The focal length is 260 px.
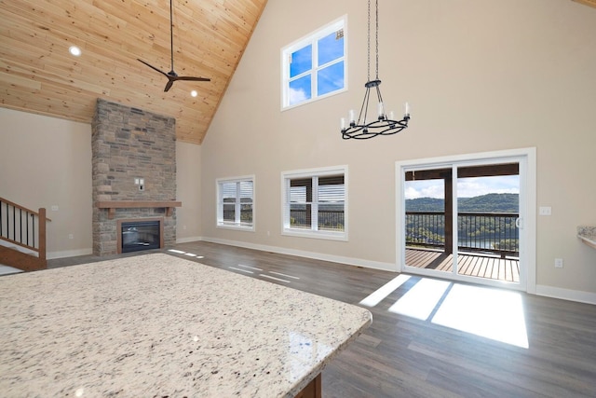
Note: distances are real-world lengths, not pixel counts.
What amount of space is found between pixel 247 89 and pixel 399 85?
4129mm

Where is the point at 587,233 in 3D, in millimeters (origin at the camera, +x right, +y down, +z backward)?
(3549, 423, -3230)

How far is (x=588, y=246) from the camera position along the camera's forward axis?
10.8ft

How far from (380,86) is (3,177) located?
7620 mm

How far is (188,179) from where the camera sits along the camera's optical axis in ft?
27.2

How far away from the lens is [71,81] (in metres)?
5.52

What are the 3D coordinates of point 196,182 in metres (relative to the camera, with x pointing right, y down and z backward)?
(-3.28, -0.54, -8.48)

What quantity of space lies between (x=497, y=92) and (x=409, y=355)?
379 centimetres

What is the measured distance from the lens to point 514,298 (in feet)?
11.1

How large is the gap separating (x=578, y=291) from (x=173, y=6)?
8.19 m

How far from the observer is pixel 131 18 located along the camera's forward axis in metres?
5.18

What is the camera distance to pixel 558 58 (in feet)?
11.2

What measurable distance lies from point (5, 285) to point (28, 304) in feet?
1.23

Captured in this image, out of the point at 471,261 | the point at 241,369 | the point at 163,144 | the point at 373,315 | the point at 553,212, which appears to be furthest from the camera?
the point at 163,144

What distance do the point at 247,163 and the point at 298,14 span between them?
146 inches

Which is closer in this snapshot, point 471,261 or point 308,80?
point 471,261

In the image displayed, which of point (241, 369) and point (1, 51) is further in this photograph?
point (1, 51)

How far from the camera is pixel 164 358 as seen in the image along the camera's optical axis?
633 mm

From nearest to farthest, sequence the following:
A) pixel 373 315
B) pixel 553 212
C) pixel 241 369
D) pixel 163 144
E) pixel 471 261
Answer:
pixel 241 369, pixel 373 315, pixel 553 212, pixel 471 261, pixel 163 144

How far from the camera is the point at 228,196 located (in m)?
7.93

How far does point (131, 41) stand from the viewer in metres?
5.47

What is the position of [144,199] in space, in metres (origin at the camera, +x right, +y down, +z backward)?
(-4.02, 0.02, -6.91)

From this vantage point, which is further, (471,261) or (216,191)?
(216,191)
